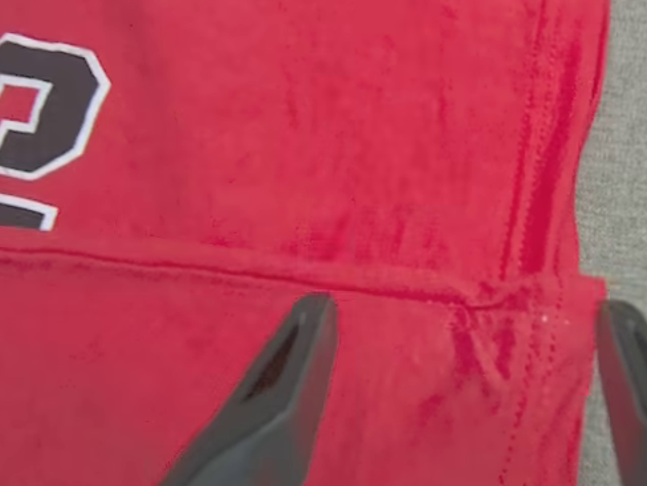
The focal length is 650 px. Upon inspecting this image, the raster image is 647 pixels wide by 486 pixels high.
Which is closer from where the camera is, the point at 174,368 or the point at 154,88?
the point at 174,368

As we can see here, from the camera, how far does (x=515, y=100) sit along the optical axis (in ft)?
0.53

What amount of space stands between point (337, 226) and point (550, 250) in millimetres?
52

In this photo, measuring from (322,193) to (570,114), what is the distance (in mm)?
65

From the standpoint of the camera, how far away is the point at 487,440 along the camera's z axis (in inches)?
5.37

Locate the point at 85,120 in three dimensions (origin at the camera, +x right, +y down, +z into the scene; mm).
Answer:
(-63, -33, 189)

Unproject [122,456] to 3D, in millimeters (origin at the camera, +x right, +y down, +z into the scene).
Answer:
(-46, 49, 159)

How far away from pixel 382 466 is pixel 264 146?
8.4 centimetres

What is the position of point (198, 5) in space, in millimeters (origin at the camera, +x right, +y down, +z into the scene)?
(-34, -66, 190)

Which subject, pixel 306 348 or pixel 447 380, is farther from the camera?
pixel 447 380

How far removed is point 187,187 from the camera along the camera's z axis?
0.17m

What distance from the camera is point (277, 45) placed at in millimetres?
183

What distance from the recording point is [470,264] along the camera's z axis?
151 mm

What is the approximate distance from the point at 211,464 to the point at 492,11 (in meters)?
0.14

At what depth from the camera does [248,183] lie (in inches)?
6.66

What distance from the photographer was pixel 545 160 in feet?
0.51

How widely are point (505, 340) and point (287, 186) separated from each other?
6.6cm

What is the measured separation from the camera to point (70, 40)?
20.0 cm

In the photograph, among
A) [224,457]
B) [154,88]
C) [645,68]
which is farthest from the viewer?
[154,88]

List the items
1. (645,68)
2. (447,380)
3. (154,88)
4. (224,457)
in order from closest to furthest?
(224,457) → (447,380) → (645,68) → (154,88)

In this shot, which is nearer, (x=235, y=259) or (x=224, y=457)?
(x=224, y=457)

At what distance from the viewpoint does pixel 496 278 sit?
148 mm
